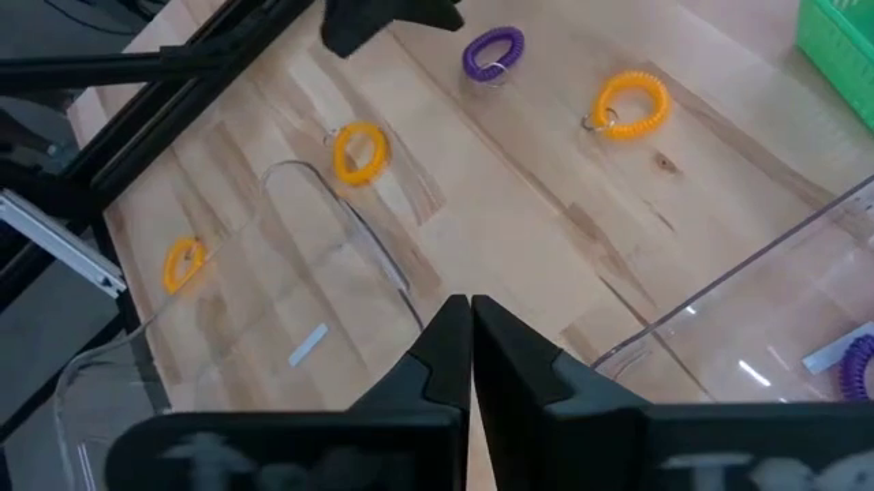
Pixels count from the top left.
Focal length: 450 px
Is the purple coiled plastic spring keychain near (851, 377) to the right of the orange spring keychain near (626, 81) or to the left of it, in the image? right
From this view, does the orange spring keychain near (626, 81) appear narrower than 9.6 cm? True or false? True
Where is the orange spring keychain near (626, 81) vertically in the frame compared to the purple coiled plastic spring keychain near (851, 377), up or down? up
